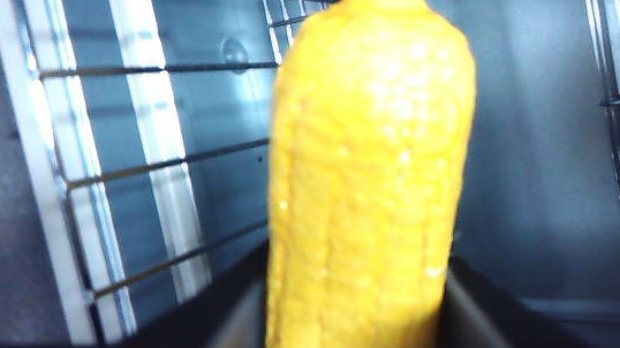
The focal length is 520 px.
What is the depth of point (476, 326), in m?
0.10
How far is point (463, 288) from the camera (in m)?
0.10
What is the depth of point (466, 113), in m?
0.10
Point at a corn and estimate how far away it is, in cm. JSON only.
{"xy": [376, 81], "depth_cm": 9.3}
